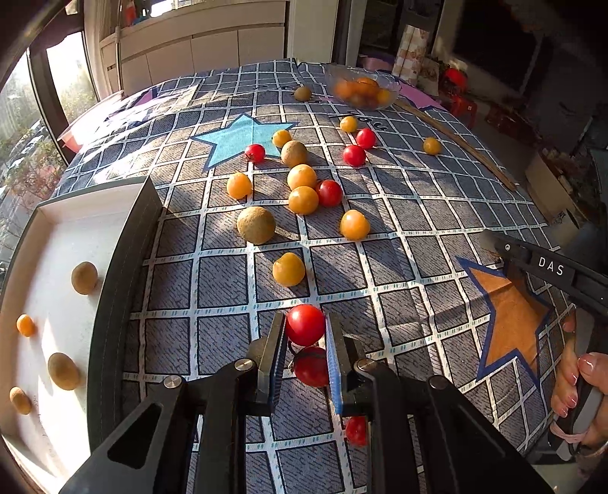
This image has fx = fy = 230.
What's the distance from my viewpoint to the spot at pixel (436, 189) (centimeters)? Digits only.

21.7

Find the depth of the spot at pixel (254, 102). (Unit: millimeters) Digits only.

293

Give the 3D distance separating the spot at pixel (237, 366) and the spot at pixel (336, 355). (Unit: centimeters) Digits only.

3.7

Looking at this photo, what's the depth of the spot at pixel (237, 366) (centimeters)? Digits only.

7.4

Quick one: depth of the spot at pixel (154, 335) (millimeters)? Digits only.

123

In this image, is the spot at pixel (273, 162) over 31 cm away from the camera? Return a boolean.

False

